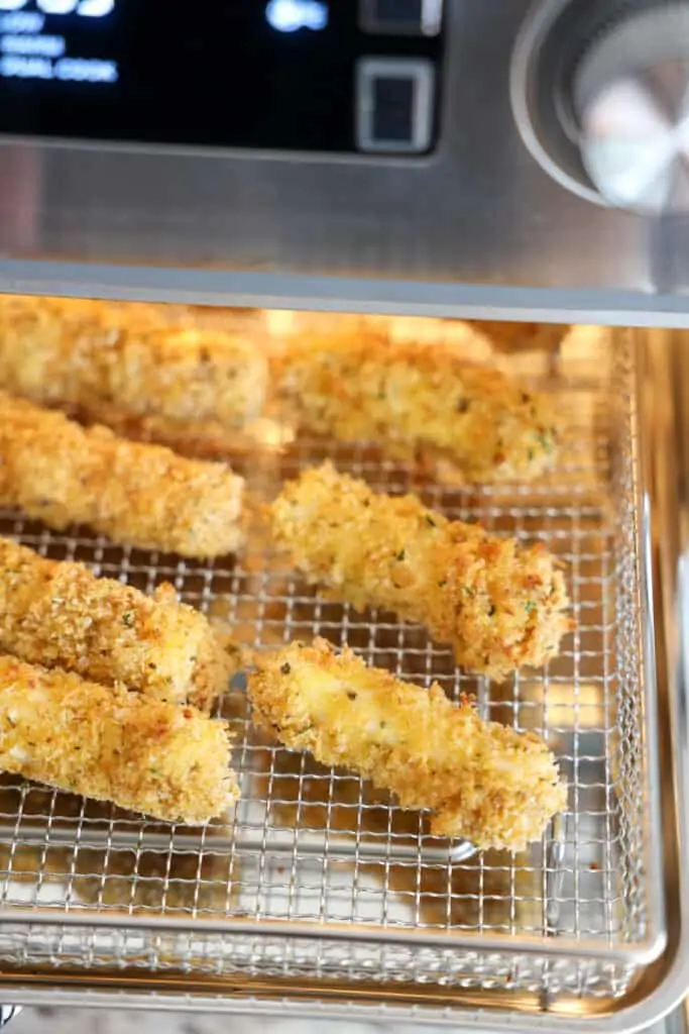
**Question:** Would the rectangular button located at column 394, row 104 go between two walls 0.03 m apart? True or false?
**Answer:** true

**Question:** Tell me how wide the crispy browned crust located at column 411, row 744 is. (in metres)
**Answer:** 0.032

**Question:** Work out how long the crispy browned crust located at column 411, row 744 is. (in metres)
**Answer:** 0.093

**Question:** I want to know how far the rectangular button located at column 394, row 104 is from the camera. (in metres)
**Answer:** 0.421

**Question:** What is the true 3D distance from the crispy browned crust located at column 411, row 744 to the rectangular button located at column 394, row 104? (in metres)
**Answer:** 0.193

